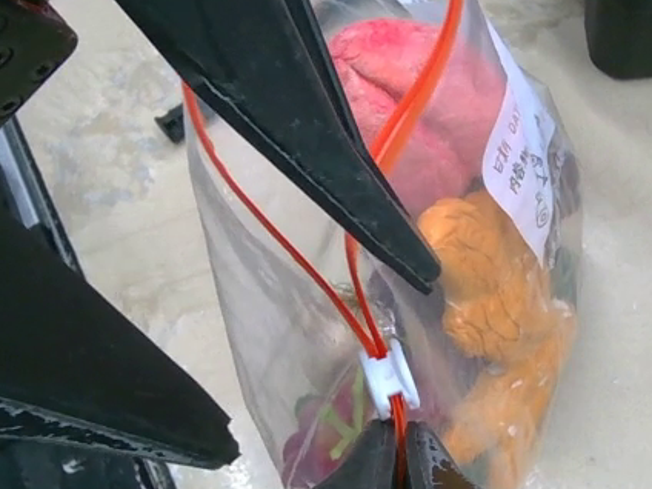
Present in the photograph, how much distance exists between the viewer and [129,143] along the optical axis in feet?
1.602

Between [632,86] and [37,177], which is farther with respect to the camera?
[37,177]

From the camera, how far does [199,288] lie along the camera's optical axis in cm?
43.3

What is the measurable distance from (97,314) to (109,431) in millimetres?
29

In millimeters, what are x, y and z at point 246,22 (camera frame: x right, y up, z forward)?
(-10, 28, 86)

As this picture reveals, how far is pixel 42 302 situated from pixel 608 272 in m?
0.322

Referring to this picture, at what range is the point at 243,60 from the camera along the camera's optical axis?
8.9 cm

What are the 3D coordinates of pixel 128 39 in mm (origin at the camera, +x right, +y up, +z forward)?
(-145, 153, 525)

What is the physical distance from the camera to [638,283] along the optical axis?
1.188 ft

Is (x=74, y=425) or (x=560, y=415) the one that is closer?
(x=74, y=425)

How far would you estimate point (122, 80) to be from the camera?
1.676 feet

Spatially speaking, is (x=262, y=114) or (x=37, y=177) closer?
(x=262, y=114)

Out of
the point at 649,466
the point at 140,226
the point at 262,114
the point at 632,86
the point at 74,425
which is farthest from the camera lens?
the point at 140,226

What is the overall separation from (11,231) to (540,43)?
38.4 centimetres

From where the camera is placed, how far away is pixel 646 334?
1.152 feet

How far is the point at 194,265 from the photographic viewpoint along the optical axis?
44.0cm

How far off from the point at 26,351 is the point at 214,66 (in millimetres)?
59

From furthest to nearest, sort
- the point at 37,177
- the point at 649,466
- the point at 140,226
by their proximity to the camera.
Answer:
the point at 37,177
the point at 140,226
the point at 649,466

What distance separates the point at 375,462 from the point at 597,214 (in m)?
0.322

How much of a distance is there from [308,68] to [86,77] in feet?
1.543

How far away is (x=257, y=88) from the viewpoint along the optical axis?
91mm

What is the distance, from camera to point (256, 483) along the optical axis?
37.8 cm

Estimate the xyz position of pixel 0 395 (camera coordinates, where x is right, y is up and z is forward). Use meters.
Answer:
(-0.048, -0.023, 0.104)
